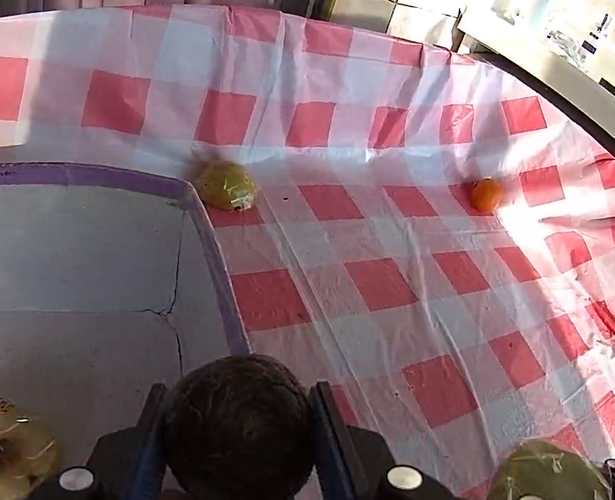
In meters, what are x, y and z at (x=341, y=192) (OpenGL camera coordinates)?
(0.038, 0.064, -0.482)

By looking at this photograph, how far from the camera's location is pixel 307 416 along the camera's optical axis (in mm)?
105

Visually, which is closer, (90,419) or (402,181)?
(90,419)

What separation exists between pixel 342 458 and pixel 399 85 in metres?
0.489

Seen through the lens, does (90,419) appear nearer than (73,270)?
Yes

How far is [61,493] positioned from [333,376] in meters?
0.259

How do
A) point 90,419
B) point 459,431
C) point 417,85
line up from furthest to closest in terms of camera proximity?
point 417,85
point 459,431
point 90,419

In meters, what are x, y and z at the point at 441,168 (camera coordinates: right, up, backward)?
(0.183, 0.111, -0.572)

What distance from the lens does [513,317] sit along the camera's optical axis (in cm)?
42.9

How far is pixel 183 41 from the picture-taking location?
34.0cm

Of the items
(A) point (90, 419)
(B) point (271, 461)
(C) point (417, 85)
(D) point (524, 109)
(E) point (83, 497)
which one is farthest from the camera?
(D) point (524, 109)

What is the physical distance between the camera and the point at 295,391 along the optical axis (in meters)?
0.108

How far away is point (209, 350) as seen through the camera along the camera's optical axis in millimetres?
213

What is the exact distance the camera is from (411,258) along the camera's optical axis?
438mm

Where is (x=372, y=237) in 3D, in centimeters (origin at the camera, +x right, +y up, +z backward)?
(6.5, 1.3, -44.1)

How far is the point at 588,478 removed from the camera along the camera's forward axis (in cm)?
12.2

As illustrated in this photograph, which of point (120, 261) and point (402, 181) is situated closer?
point (120, 261)

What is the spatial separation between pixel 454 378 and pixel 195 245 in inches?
9.65

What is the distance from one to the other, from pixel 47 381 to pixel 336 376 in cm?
20.1

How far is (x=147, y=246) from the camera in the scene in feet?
0.829

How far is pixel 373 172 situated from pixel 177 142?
9.58 inches

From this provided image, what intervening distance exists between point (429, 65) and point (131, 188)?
415mm

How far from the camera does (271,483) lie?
94 mm
